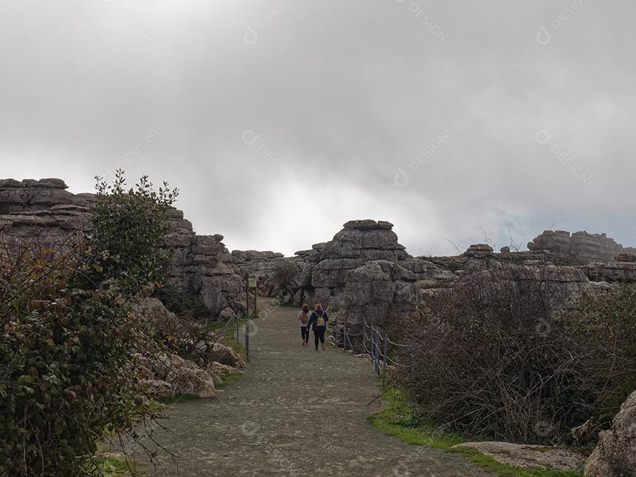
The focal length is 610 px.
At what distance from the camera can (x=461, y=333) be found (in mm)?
11846

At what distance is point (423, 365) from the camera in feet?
40.6

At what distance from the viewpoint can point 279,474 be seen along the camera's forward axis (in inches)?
344

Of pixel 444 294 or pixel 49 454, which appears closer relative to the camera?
pixel 49 454

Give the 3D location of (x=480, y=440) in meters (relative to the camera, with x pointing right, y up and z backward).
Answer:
(2.89, -3.60, -10.81)

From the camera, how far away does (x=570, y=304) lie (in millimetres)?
12517

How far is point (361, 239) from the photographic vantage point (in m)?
45.5

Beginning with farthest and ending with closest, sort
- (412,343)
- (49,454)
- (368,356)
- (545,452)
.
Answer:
(368,356) → (412,343) → (545,452) → (49,454)

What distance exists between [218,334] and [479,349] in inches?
624

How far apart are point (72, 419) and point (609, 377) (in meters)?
7.77

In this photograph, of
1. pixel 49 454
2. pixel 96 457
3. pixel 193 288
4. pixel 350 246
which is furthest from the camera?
pixel 350 246

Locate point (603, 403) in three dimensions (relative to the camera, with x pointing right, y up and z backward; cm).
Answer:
(457, -264, -964)

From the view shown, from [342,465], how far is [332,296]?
33770mm

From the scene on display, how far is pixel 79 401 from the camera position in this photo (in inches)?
203

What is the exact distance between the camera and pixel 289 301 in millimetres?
48610

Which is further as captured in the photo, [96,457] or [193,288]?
[193,288]

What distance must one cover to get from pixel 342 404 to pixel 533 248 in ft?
171

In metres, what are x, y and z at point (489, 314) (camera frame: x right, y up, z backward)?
(3.32, -1.47, -11.72)

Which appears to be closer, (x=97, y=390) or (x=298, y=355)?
(x=97, y=390)

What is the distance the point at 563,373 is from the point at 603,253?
2662 inches

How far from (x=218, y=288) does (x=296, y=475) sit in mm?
27617

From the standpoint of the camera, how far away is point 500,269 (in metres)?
12.6

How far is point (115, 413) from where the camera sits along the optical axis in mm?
5880
